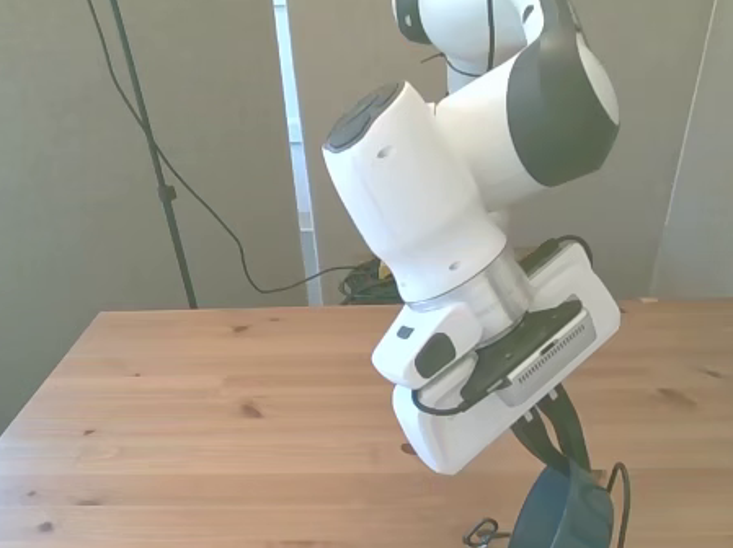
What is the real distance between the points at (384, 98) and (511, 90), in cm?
9.1
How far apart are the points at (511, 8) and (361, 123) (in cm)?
23.4
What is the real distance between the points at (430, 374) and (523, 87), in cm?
20.3
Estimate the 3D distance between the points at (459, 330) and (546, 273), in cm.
10.0
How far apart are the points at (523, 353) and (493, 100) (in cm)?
18.3
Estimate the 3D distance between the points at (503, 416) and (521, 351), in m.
0.05
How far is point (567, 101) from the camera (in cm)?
41.9
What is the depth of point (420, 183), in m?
0.41
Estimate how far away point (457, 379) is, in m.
0.47
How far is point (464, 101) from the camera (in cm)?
46.2
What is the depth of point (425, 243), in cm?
42.4
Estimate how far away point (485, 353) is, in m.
0.47
